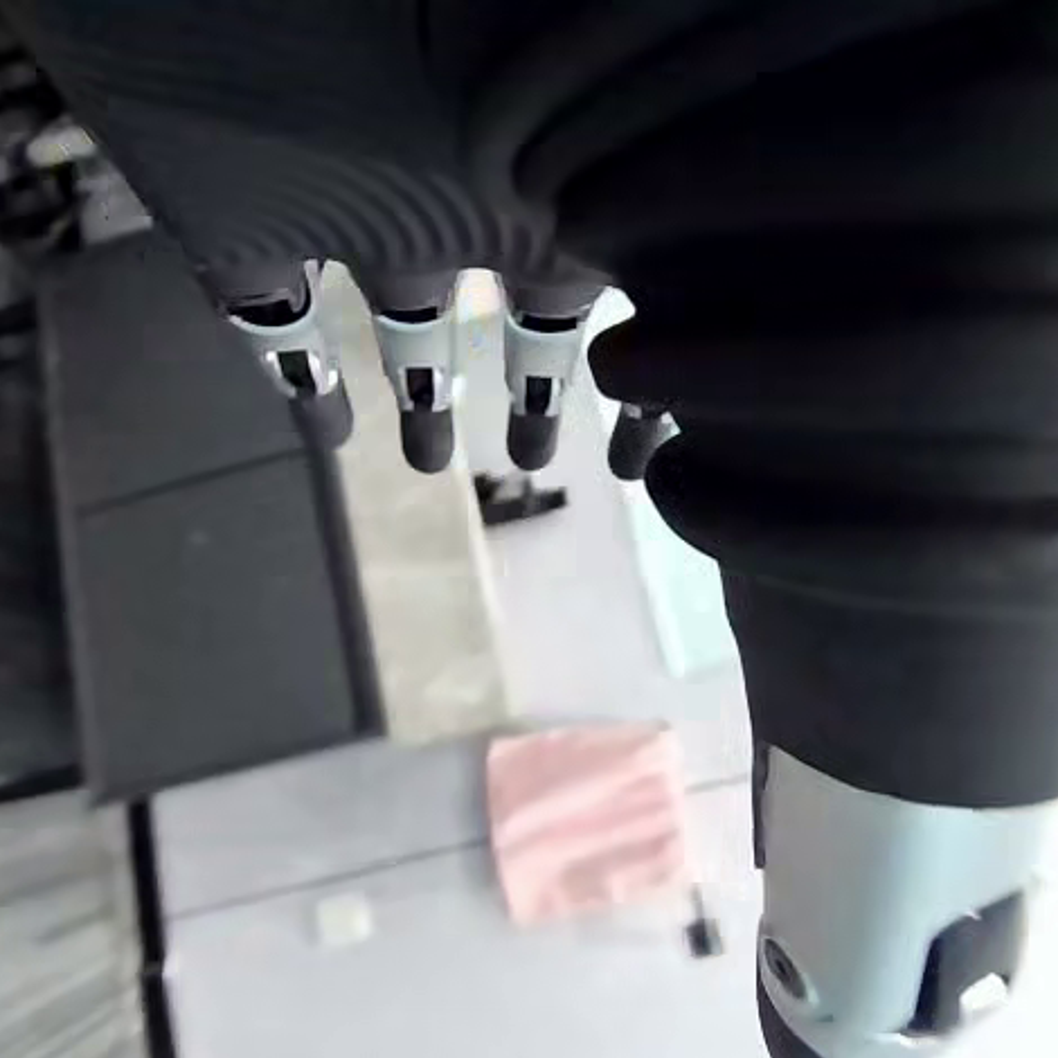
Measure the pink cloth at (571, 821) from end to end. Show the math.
Physical span ≈ 32.1 cm
Edge pixels: (490, 831), (682, 809)
Apparent span = √((682 - 490)² + (831 - 809)²) = 193 px
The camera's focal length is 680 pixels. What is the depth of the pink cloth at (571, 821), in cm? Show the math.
Distance from the camera = focal length × physical span / apparent span = 680 × 32.1 / 193 = 113.1 cm
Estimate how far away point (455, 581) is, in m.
0.791
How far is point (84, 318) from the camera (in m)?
0.914
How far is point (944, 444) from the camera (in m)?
0.055
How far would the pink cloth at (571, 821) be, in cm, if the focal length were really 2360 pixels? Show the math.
Distance from the camera = focal length × physical span / apparent span = 2360 × 32.1 / 193 = 392.5 cm
